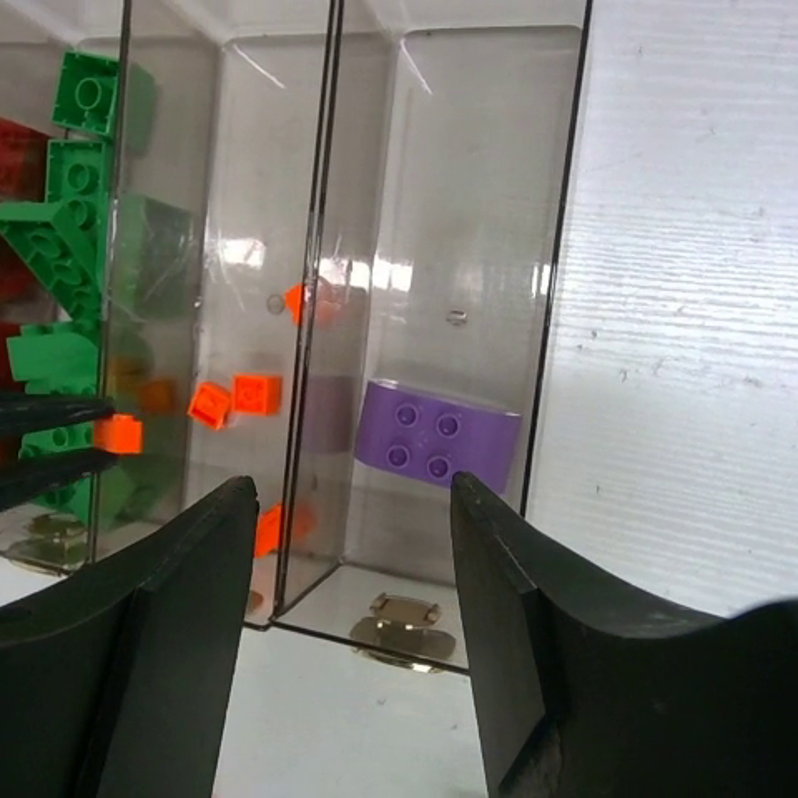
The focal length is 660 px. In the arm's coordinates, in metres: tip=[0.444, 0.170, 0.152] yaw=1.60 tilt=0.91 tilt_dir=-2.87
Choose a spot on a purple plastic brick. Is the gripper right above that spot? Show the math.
Purple plastic brick: at (418, 436)
Going straight down, the gripper lands at: (442, 455)
Offset right in the image ~ -0.009 m
Offset up in the image ~ 0.007 m
Image right, in the arm's axes = (cos(yaw), sin(yaw)) = (cos(1.60), sin(1.60)) = (-0.029, 1.000)
Image up, in the arm's axes = (-sin(yaw), cos(yaw)) = (-1.000, -0.029)
Move = offset right * image right + offset up * image up = -0.009 * (-0.029, 1.000) + 0.007 * (-1.000, -0.029) = (-0.007, -0.009) m
Target = tip + move = (0.444, 0.170) + (-0.007, -0.009) = (0.437, 0.161) m
Length of the move = sqrt((-0.007)**2 + (-0.009)**2) = 0.011 m
Lined up (within 0.02 m)? 0.011 < 0.02, so yes
